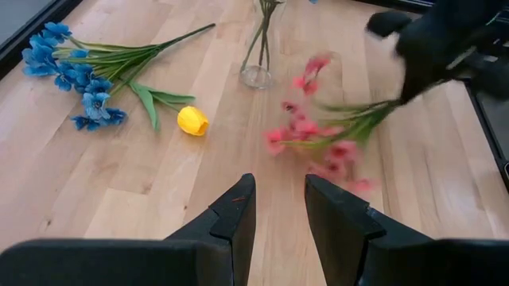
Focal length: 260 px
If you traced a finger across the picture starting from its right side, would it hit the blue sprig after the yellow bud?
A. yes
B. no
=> A
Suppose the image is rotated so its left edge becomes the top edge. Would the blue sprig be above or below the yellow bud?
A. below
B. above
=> B
